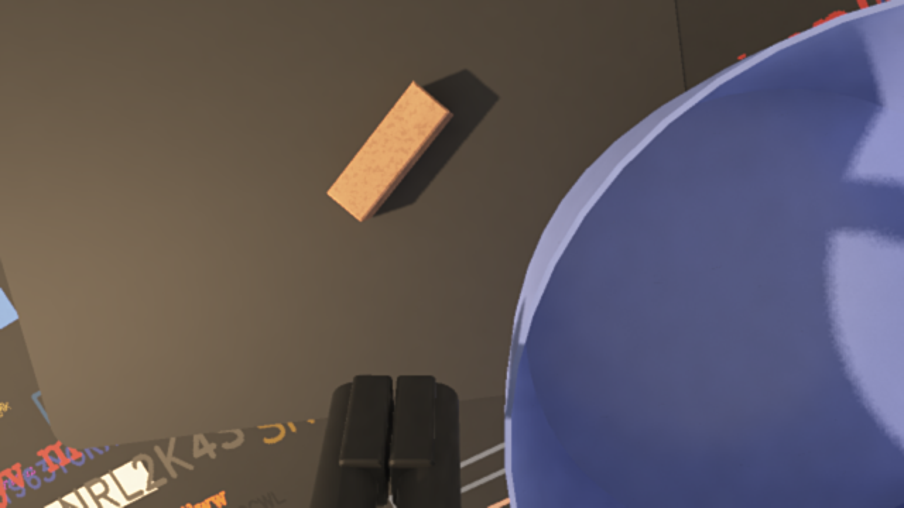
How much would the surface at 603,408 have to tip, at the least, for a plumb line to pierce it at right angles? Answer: 0 degrees
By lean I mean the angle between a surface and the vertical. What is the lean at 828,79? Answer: 7 degrees
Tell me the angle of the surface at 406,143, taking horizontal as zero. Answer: 0 degrees
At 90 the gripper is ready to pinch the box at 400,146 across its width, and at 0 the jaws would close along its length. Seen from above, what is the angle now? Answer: 51 degrees
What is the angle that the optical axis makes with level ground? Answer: 79 degrees
